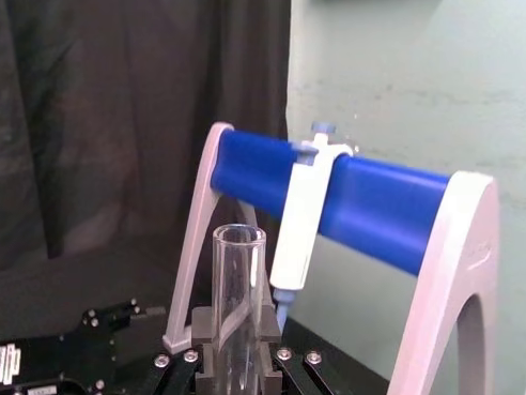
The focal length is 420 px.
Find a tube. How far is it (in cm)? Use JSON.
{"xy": [243, 333], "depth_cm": 14.1}
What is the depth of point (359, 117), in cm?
76.3
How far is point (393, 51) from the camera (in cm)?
68.4
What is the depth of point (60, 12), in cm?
67.0
